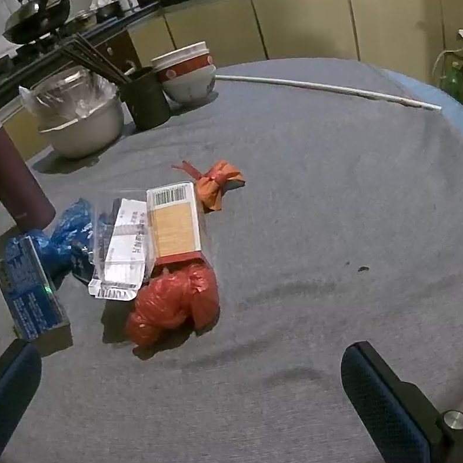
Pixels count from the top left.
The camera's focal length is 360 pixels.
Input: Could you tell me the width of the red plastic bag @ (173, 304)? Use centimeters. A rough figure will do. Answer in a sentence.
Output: The red plastic bag @ (173, 304) is approximately 5 cm in width.
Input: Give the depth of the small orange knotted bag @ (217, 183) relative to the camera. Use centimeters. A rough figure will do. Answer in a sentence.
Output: Along the camera's viewing axis, the small orange knotted bag @ (217, 183) is 42 cm out.
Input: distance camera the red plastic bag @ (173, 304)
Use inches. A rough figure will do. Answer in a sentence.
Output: The depth of the red plastic bag @ (173, 304) is 11 in.
